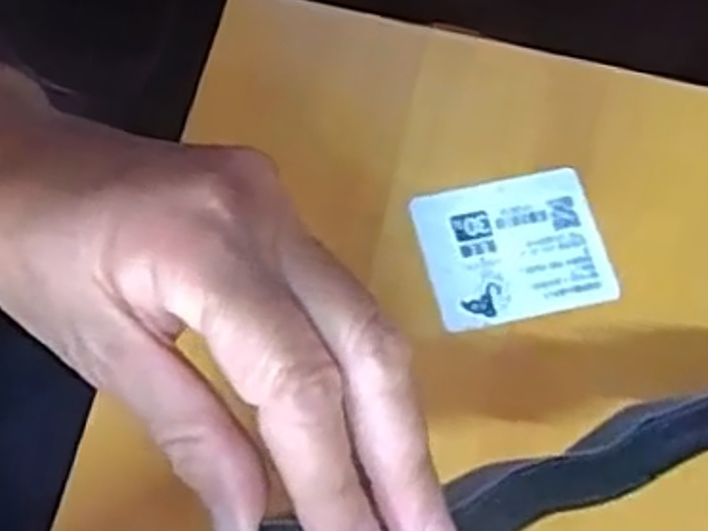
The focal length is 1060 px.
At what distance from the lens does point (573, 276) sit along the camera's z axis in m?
0.366

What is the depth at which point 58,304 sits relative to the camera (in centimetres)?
23.2

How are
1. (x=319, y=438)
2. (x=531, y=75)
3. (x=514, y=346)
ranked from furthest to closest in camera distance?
(x=531, y=75)
(x=514, y=346)
(x=319, y=438)

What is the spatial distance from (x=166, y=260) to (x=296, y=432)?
0.043 m

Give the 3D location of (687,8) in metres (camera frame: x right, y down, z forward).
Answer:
(0.159, -0.124, 0.532)

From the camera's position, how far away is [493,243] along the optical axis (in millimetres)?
367

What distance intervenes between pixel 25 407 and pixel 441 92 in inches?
8.78

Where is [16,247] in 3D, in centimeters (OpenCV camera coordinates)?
(-7.6, -0.4, 23.2)

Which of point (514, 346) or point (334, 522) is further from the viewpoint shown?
point (514, 346)

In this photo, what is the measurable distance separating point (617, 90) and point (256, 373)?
22.9 cm

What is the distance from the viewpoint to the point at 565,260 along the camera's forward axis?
36.8cm

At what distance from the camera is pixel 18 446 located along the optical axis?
444 millimetres

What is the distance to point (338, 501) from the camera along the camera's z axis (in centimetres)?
21.8

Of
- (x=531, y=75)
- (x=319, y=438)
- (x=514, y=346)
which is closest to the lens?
(x=319, y=438)

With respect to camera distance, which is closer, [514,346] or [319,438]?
[319,438]

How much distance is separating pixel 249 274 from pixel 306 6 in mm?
207

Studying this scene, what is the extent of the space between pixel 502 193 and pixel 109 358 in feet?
0.595

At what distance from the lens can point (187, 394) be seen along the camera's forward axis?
0.758 ft

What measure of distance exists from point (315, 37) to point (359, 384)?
203 millimetres

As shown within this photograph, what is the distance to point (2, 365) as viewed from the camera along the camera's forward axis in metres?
0.458

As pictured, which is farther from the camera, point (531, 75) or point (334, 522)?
point (531, 75)

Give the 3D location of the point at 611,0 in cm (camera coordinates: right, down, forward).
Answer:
(12.6, -13.0, 54.0)

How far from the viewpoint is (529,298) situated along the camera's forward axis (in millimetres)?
362
